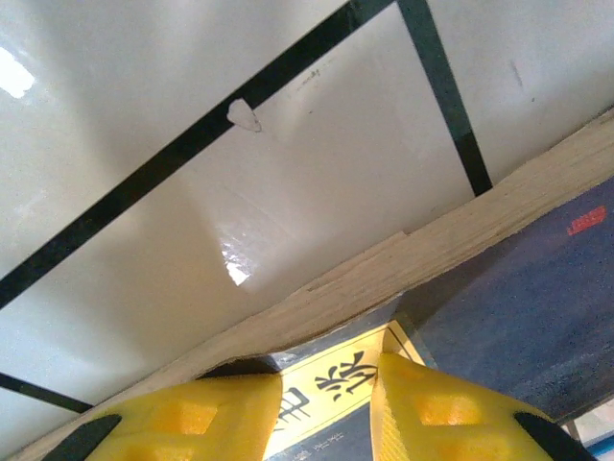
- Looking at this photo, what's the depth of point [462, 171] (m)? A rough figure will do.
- I'd say 0.07 m.
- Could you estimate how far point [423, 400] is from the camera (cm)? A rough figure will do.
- Close to 7 cm.
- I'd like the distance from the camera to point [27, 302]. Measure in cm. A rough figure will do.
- Looks like 7 cm.
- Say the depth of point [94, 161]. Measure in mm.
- Roughly 54 mm.
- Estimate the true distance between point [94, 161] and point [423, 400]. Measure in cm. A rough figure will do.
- It comes to 7 cm.
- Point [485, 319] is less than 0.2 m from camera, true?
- Yes
